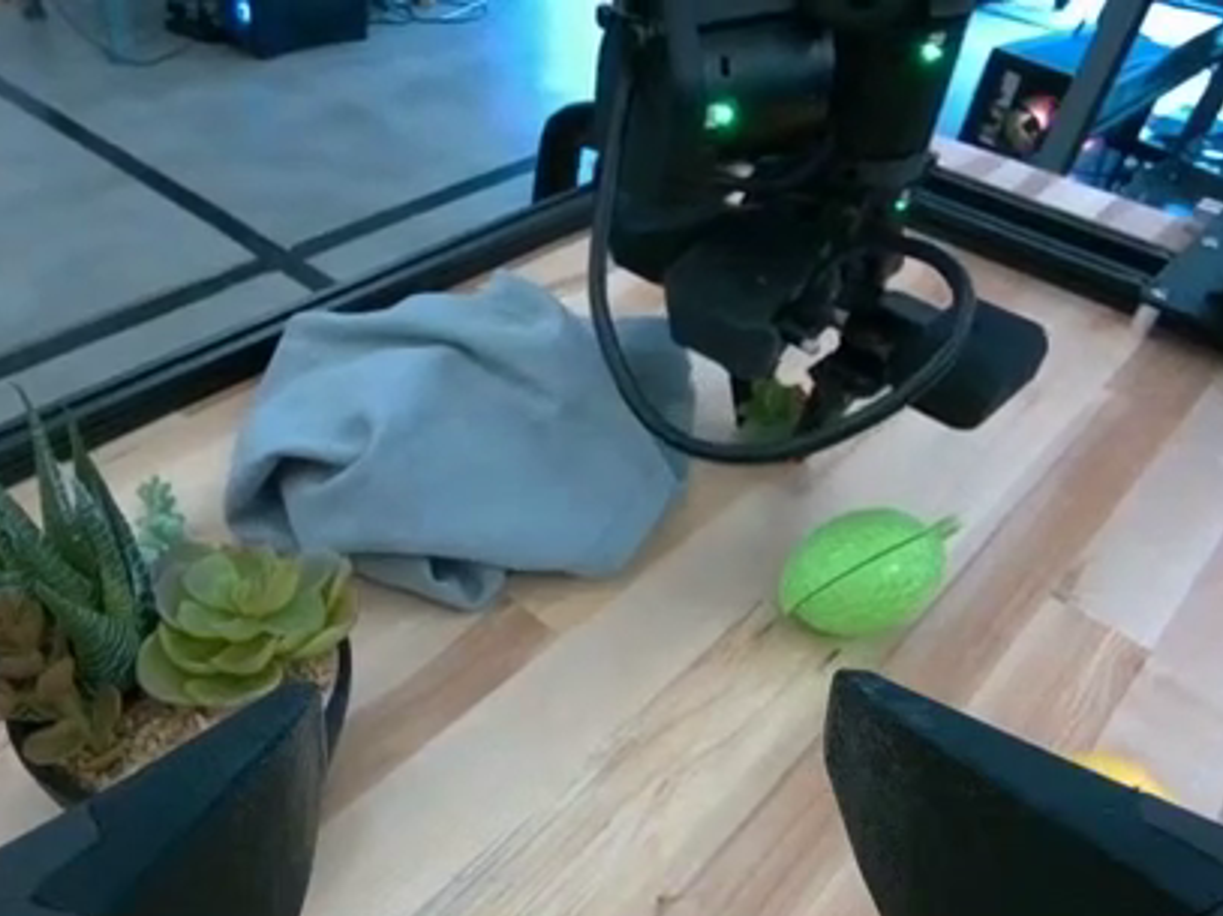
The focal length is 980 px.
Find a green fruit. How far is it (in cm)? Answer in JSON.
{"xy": [863, 572], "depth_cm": 37.9}
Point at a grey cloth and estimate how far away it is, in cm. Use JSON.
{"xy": [449, 454], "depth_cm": 39.1}
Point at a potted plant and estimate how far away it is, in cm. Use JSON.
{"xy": [106, 629], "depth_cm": 26.1}
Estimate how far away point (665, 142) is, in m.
0.32
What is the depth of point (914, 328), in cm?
38.9
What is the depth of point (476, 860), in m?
0.32
